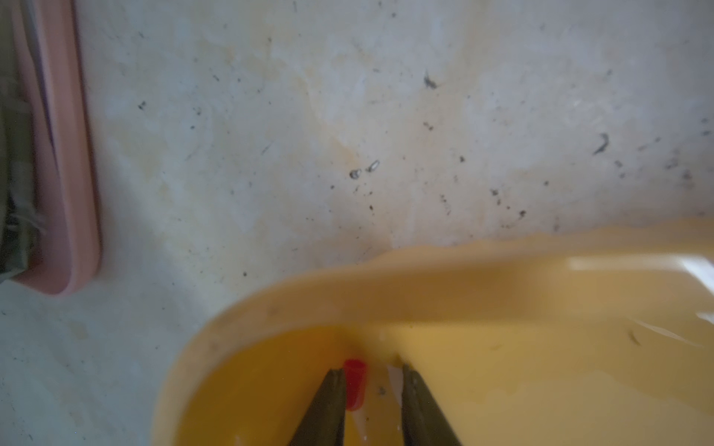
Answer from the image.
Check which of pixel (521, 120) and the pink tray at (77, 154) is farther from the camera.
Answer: The more distant is the pink tray at (77, 154).
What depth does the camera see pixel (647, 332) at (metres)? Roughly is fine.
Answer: It's 0.08 metres away.
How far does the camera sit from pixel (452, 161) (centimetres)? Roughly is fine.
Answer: Roughly 8 centimetres from the viewpoint.
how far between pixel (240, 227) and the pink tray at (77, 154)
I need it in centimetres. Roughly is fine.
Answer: Roughly 9 centimetres in a straight line.
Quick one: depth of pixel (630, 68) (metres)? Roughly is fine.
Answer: 0.07 metres from the camera.
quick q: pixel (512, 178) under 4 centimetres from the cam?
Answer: no
